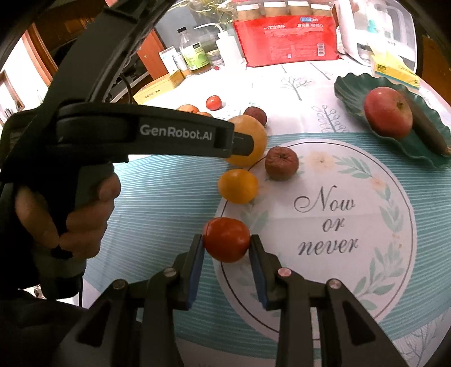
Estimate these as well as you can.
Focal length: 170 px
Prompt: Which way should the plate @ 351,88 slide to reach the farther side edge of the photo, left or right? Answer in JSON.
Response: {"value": "left"}

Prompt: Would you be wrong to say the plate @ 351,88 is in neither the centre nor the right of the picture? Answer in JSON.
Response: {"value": "yes"}

